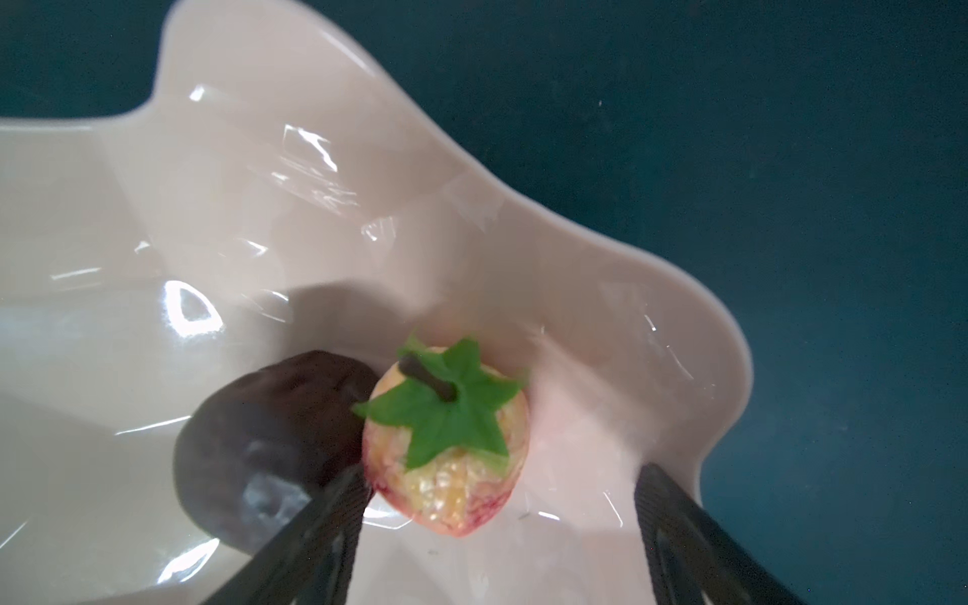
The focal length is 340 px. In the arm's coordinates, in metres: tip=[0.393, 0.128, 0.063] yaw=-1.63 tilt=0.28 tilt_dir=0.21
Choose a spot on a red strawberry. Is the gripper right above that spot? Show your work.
Red strawberry: pixel (444, 460)
Spot straight below the gripper: (487, 492)
Gap right in the image ≈ -0.010 m
Gap up in the image ≈ 0.015 m
Image right, in the arm's axes = (cos(yaw), sin(yaw)) = (cos(-1.63), sin(-1.63)) = (-0.059, -0.998)
Image up, in the arm's axes = (-sin(yaw), cos(yaw)) = (0.998, -0.059)
Move = gap right × image right + gap up × image up = -0.010 × (-0.059, -0.998) + 0.015 × (0.998, -0.059) = (0.016, 0.009) m
New position = tip + move = (0.393, 0.128) + (0.016, 0.009) = (0.409, 0.137) m
Length of the move = √(0.016² + 0.009²) = 0.018 m
Lined up (within 0.02 m)? 0.018 < 0.02, so yes
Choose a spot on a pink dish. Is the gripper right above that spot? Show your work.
Pink dish: pixel (210, 210)
Spot straight below the gripper: (487, 492)
Gap right in the image ≈ -0.082 m
Gap up in the image ≈ 0.072 m
Image right, in the arm's axes = (cos(yaw), sin(yaw)) = (cos(-1.63), sin(-1.63)) = (-0.059, -0.998)
Image up, in the arm's axes = (-sin(yaw), cos(yaw)) = (0.998, -0.059)
Move = gap right × image right + gap up × image up = -0.082 × (-0.059, -0.998) + 0.072 × (0.998, -0.059) = (0.077, 0.078) m
New position = tip + move = (0.393, 0.128) + (0.077, 0.078) = (0.470, 0.206) m
Length of the move = √(0.077² + 0.078²) = 0.110 m
Lined up (within 0.02 m)? 0.110 ≥ 0.02, so no
